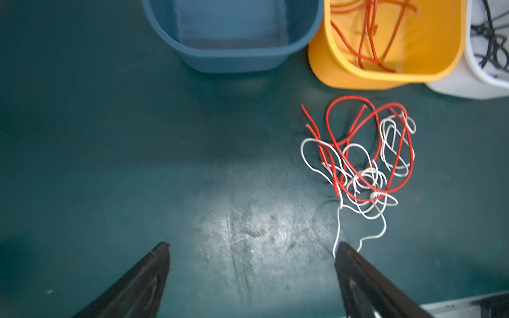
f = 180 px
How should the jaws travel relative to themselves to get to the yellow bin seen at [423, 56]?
To get to the yellow bin seen at [423, 56]: 8.5 in to the right, 3.5 in up and 7.4 in forward.

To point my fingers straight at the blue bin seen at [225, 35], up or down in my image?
That's a move up.

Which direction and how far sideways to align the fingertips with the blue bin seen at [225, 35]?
1.3 in to the left to line up with the blue bin seen at [225, 35].

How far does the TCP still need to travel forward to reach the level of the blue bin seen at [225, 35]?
Around 7.7 in to go.

